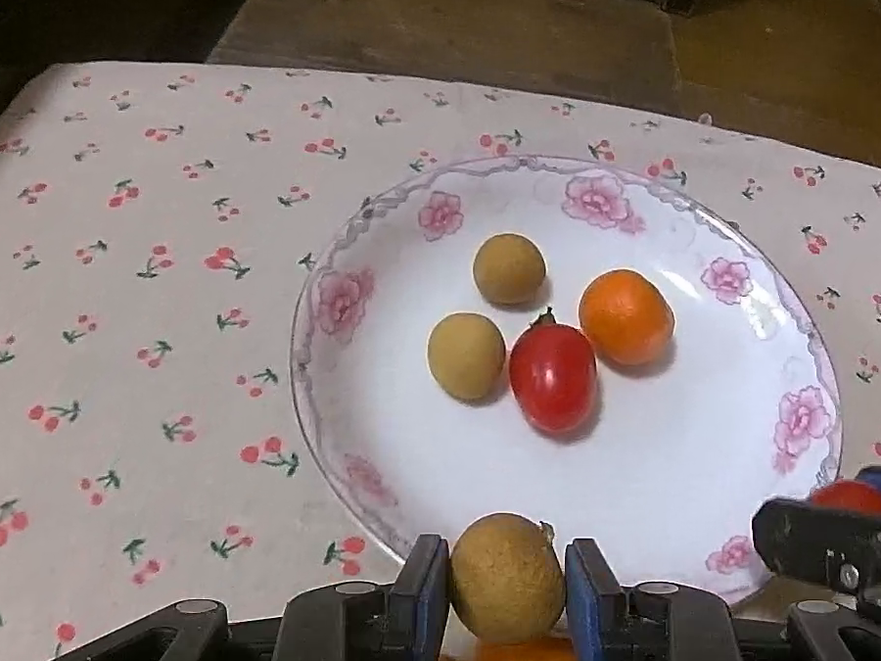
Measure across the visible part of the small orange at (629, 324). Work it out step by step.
Physical span ≈ 3.8 cm
Endpoints: (600, 275), (654, 366)
Apparent span = √((654 - 600)² + (366 - 275)²) = 106 px
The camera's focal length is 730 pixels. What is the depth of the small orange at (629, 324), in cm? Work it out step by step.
Distance from the camera = focal length · physical span / apparent span = 730 · 3.8 / 106 = 26.2 cm
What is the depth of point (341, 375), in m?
0.234
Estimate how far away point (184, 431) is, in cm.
23.3
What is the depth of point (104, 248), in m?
0.268
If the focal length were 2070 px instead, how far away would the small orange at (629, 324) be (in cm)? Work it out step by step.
Distance from the camera = focal length · physical span / apparent span = 2070 · 3.8 / 106 = 74.2 cm
